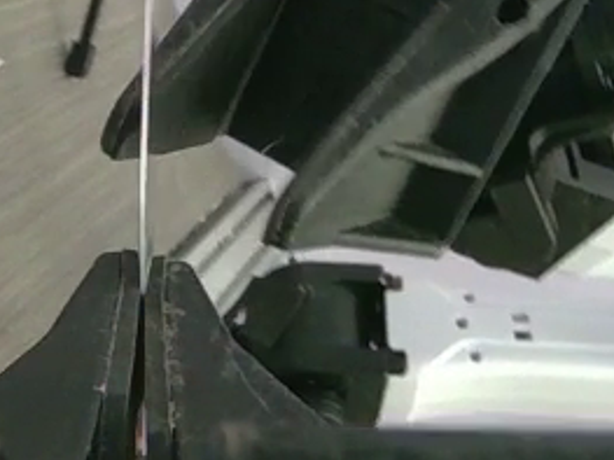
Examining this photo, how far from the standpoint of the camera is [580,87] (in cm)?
35.7

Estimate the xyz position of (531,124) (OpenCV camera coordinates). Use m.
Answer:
(0.076, -0.037, 0.363)

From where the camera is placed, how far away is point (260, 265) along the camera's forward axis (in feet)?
2.665

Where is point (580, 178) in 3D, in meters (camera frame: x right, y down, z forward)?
(0.096, -0.019, 0.382)

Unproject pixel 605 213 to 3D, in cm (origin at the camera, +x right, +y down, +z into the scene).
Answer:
(10.8, -0.7, 39.2)

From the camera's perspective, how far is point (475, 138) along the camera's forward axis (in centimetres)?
25.8

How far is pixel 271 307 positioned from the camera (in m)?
0.537

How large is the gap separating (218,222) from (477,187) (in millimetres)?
502

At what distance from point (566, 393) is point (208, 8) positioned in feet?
1.143

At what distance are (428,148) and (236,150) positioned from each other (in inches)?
22.72

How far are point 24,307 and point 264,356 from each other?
0.407 feet

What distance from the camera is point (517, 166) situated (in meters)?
0.361

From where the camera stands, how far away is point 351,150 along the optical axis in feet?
0.692

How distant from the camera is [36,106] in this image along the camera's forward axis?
1.787 ft

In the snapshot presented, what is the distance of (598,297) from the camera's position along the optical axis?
54.2 centimetres

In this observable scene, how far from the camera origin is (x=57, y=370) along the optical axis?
0.312 feet

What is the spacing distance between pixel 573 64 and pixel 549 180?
0.150 ft
